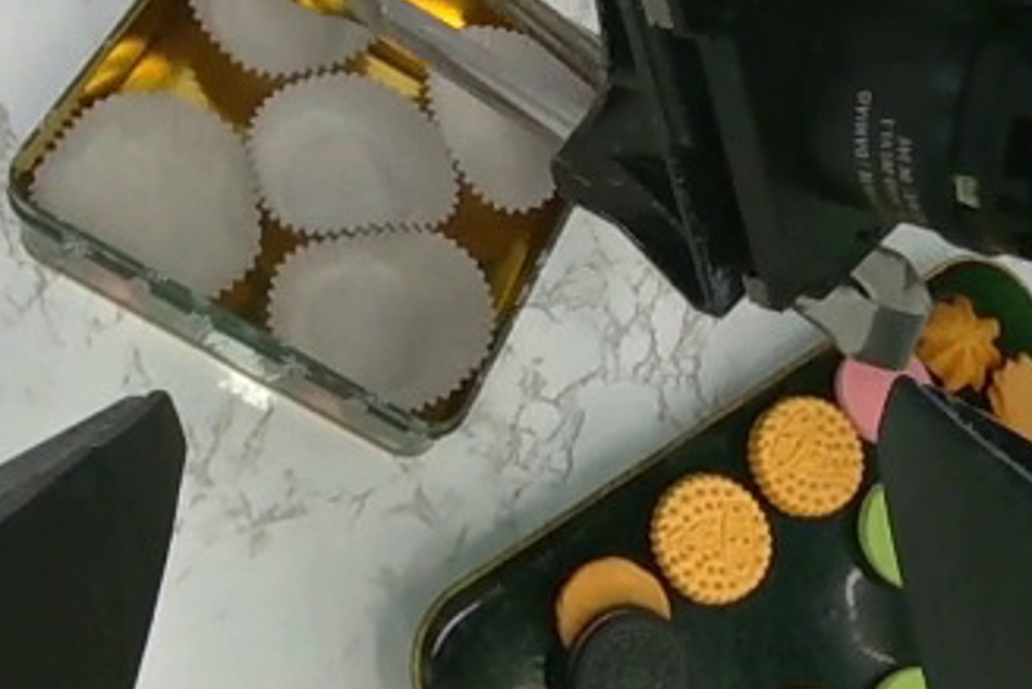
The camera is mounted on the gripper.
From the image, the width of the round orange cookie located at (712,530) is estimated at 0.046 m.
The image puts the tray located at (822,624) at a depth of 0.479 m.
